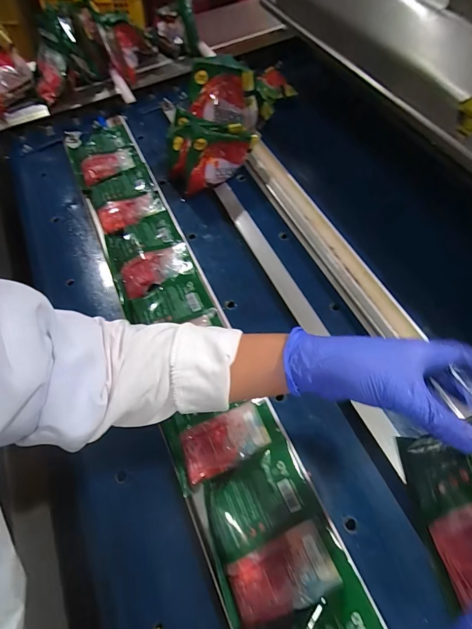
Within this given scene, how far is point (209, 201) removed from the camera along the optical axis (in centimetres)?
63.3

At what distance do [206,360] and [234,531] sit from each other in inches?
8.14

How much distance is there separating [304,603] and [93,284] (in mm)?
514

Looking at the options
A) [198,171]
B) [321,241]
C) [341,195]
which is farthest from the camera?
[341,195]

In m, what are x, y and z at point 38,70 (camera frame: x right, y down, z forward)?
(-0.459, -0.569, 0.787)

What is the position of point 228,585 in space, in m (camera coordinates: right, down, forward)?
(-0.008, 0.279, 0.348)

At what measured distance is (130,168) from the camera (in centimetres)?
66.5

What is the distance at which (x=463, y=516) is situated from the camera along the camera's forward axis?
0.714 feet

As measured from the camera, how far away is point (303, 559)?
1.134 feet

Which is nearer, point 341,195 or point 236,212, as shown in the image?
point 236,212

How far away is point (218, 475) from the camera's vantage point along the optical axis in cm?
39.4

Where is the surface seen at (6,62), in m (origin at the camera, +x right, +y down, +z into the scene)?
(-0.519, -0.571, 0.766)

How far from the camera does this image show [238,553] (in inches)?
13.55

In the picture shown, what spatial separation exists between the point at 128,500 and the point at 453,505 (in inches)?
14.51

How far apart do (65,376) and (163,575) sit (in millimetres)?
300

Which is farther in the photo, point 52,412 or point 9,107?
point 9,107

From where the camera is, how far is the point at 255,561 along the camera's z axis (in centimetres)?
34.2

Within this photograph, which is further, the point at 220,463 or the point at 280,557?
the point at 220,463

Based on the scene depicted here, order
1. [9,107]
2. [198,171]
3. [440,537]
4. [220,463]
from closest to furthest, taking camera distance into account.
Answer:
1. [440,537]
2. [220,463]
3. [198,171]
4. [9,107]

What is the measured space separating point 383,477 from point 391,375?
0.23 meters

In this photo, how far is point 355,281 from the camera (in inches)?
19.93

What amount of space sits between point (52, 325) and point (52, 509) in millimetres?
420

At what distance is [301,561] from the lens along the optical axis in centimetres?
34.5
